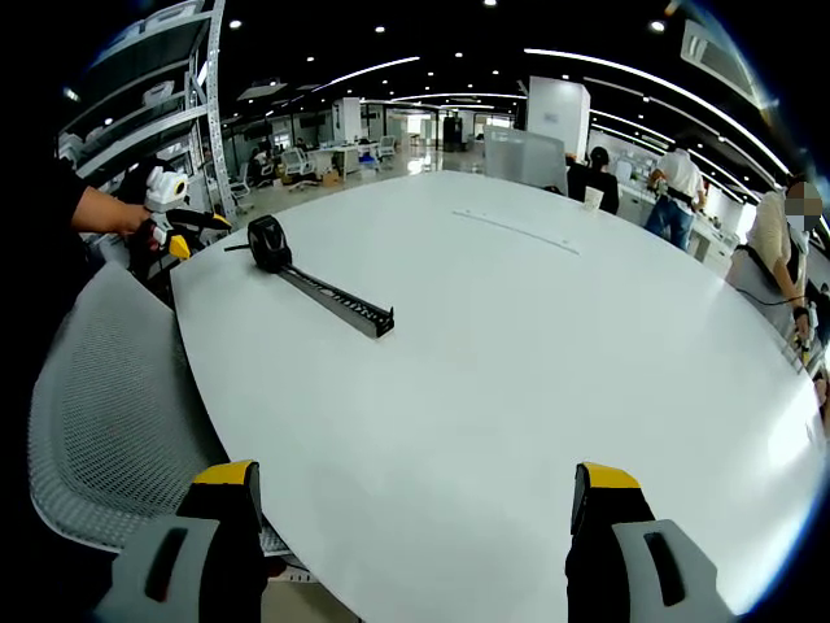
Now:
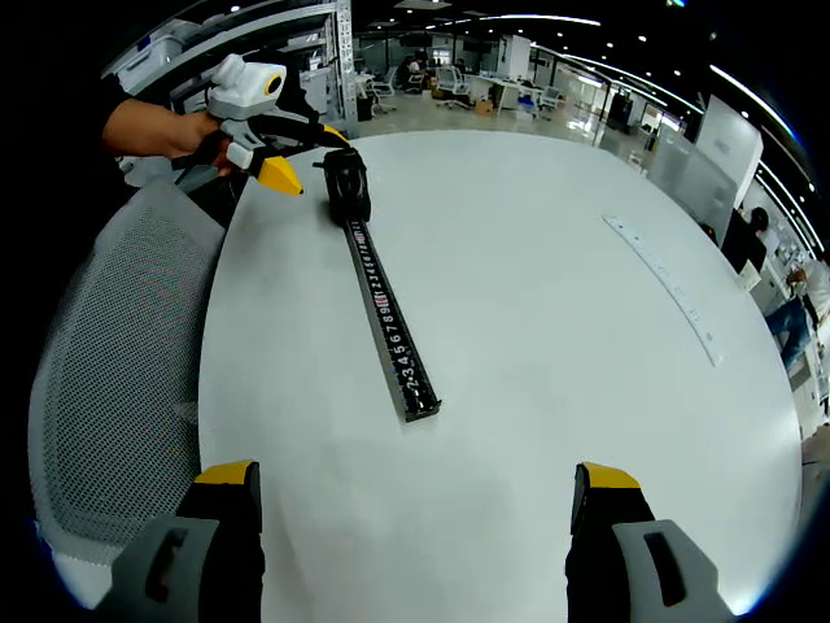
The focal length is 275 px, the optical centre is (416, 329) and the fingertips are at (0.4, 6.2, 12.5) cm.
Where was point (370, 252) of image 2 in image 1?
[313, 281]
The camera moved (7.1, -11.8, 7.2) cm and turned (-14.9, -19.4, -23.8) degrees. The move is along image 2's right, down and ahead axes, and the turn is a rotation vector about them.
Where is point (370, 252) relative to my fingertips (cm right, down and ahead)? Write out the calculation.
In image 1: (313, 281)
Lens distortion: too large to triangulate
Depth by eye ~ 26.3 cm
Right of the camera ~ -4.6 cm
Down from the camera ~ -7.7 cm
From the fingertips = (right, down, depth) - fingertips = (-4.6, -7.7, 26.3) - (0.4, 6.2, 12.5) = (-5.0, -13.9, 13.8) cm
Would closing now pinch that exact spot? no
